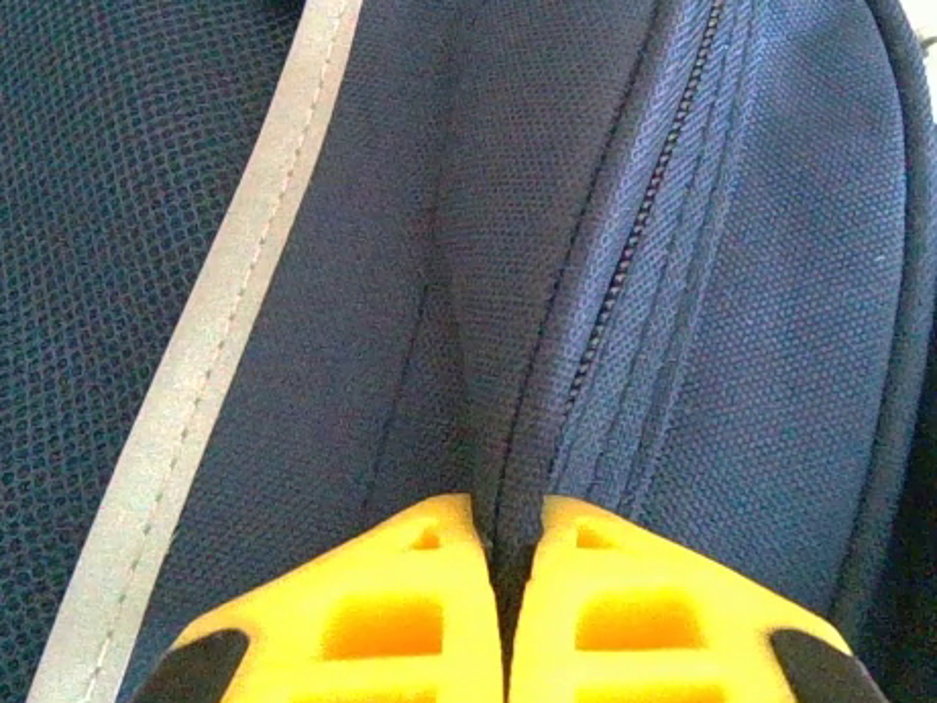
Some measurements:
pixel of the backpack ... (82, 164)
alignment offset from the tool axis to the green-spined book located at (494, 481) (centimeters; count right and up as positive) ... can't see any green-spined book
